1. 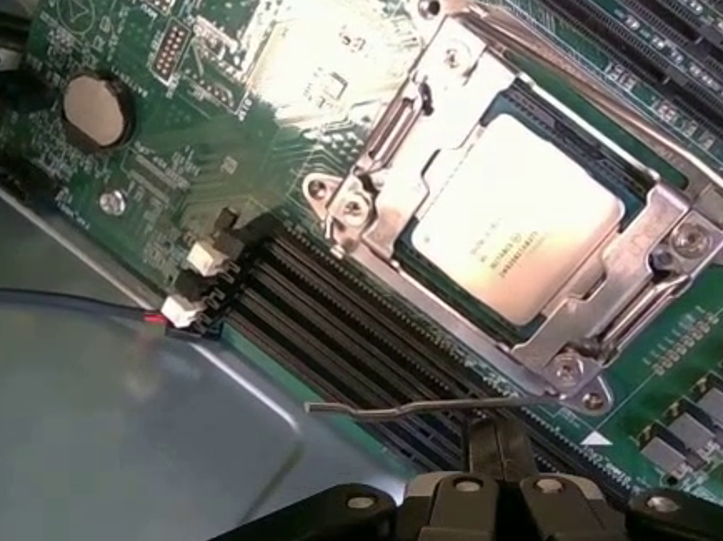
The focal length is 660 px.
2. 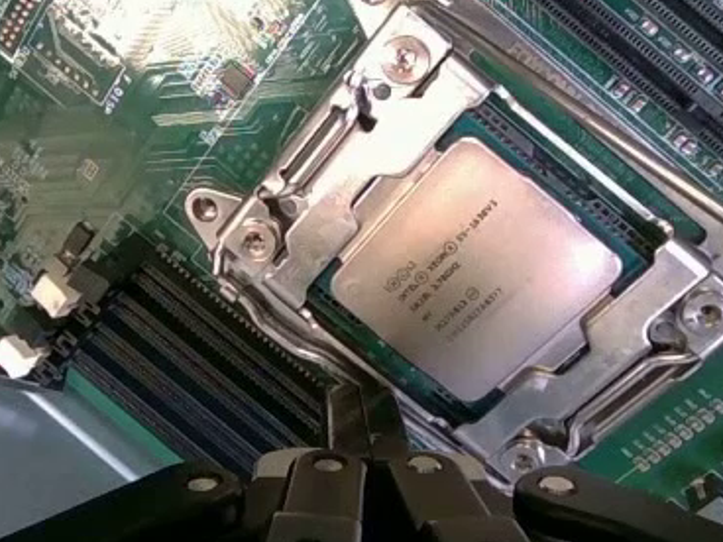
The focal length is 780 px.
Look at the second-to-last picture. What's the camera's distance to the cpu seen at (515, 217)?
Around 158 mm.
